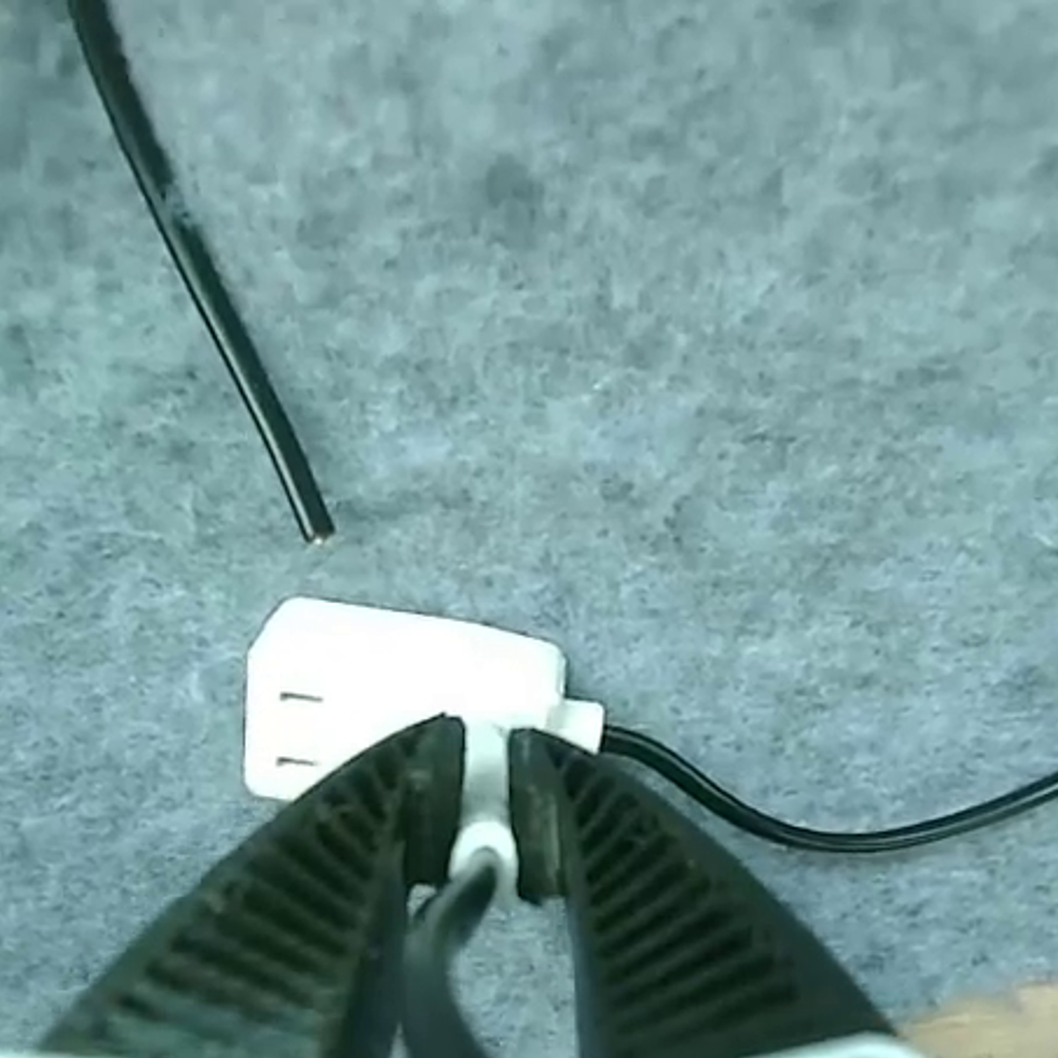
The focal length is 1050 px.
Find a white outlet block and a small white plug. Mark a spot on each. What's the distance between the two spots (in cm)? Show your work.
White outlet block: pixel (393, 666), depth ≈ 15.8 cm
Small white plug: pixel (479, 818), depth ≈ 12.1 cm
Difference in the image plane ≈ 2.1 cm
Depth difference = 15.8 − 12.1 = 3.7 cm
Total distance = √(difference in the image plane² + depth difference²) = √(2.1² + 3.7²) = 4.3 cm
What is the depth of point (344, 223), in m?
0.154
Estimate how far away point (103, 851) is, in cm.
19.7
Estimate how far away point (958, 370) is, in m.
0.157
